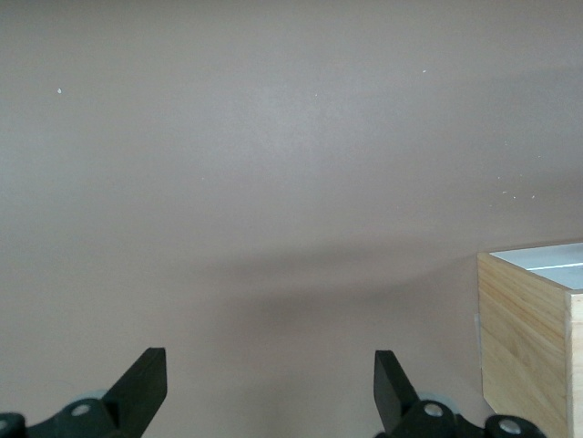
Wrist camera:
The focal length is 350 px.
### Find the depth of pixel (x=280, y=299). (Unit: cm)
58.6cm.

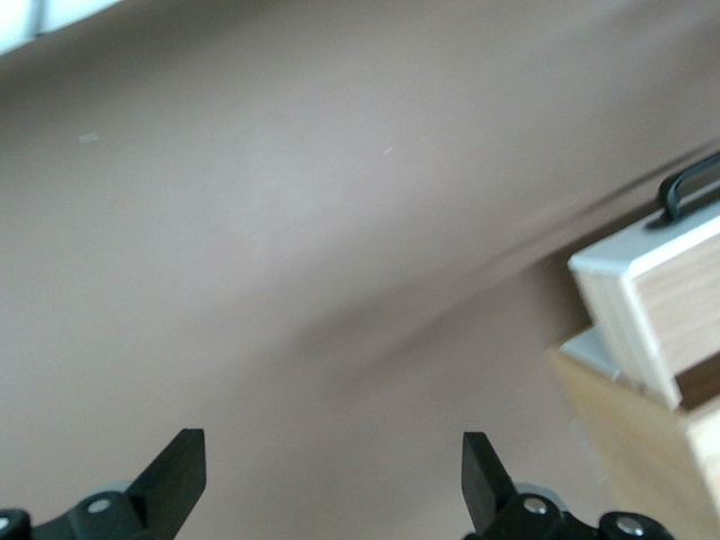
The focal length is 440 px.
### Find the depth of pixel (x=671, y=207). (Unit: cm)
39.6cm.

